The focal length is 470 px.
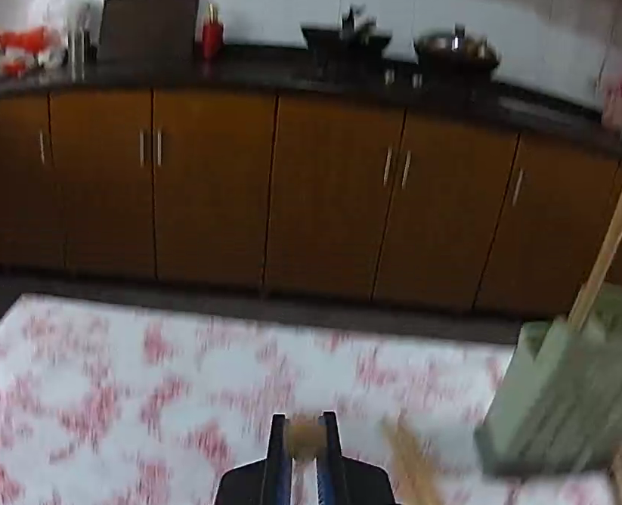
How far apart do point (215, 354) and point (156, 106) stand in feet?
3.60

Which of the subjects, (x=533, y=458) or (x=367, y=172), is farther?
(x=367, y=172)

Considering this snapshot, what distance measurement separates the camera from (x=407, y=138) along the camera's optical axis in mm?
1316

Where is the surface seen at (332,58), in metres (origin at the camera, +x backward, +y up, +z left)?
(-1.441, 0.639, -0.070)

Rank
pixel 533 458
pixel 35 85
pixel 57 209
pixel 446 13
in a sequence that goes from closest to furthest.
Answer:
pixel 533 458, pixel 35 85, pixel 57 209, pixel 446 13

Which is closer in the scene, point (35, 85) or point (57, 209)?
point (35, 85)

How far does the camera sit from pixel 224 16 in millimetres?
1646

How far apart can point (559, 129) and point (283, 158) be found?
35.29 inches

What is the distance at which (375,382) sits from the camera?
0.38 m

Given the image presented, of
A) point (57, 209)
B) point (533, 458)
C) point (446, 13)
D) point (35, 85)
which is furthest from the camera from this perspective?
point (446, 13)

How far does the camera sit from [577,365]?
0.24 m

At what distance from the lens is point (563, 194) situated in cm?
136.6

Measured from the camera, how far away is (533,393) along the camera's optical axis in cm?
26.1

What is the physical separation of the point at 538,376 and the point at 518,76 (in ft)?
5.95

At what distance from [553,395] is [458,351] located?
17.5 centimetres

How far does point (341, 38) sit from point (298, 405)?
4.136 ft

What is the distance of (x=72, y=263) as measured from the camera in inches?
59.42

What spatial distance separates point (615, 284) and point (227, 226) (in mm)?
1429

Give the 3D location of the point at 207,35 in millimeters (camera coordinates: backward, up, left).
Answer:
(-1614, 834, 385)

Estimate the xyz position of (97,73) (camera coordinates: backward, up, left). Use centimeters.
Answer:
(-137.3, 62.1, 70.7)

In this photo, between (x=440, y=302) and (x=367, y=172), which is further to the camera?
(x=440, y=302)

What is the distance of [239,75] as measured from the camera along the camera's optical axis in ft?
4.38

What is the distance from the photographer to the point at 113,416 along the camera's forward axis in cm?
30.8
